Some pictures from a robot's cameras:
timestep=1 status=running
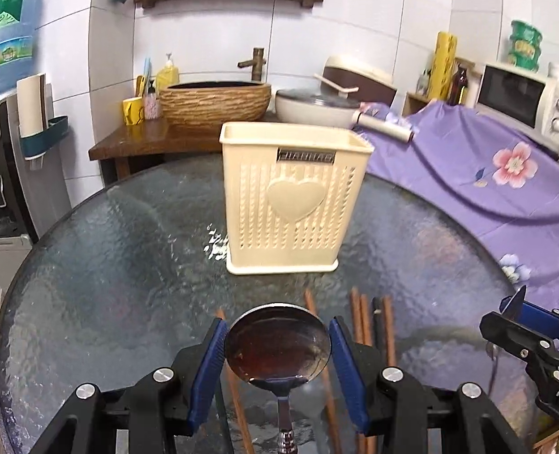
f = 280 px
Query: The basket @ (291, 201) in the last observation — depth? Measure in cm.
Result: approximately 26.6 centimeters
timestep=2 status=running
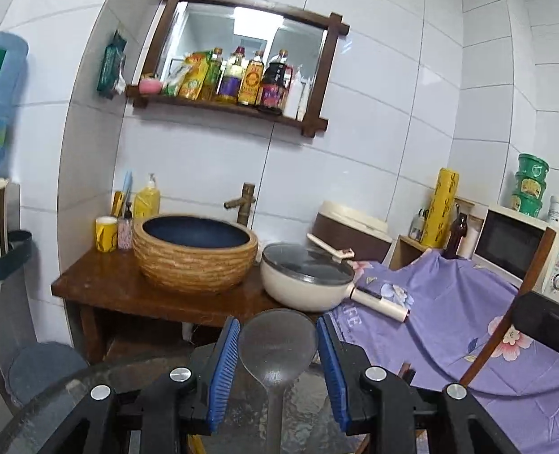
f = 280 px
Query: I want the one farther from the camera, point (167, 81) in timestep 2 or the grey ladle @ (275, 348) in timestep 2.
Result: point (167, 81) in timestep 2
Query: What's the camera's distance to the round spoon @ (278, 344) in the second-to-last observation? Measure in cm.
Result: approximately 10.6 centimeters
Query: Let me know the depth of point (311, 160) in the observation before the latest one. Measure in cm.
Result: approximately 24.2 centimeters
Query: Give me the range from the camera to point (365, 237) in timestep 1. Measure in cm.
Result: approximately 40.1 centimeters
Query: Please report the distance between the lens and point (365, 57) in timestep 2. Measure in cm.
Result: approximately 100.2 centimeters
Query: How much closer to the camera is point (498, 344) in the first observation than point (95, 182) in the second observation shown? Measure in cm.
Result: 66.8 centimeters
